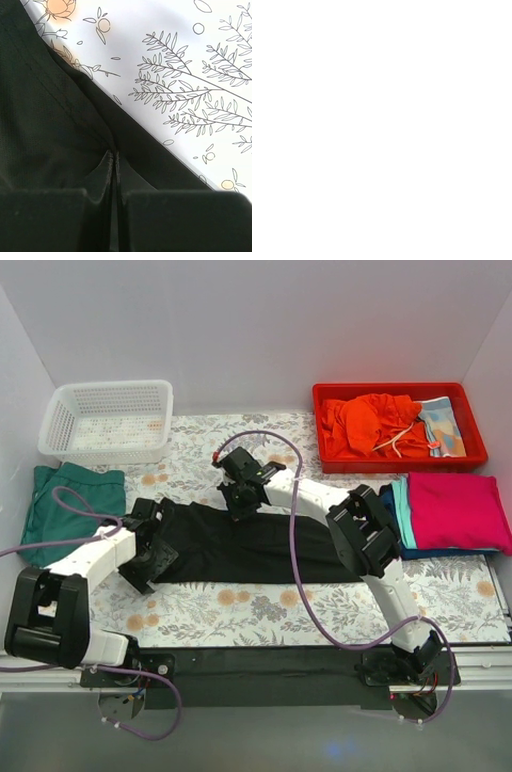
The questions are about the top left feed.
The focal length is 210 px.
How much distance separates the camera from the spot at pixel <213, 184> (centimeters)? 15.1
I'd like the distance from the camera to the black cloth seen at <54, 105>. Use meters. 0.135
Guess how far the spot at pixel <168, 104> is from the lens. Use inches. 5.4
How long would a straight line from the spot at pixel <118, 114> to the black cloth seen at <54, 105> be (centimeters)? 4.3
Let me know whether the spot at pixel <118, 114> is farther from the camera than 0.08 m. Yes
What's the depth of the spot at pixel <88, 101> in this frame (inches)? 5.3
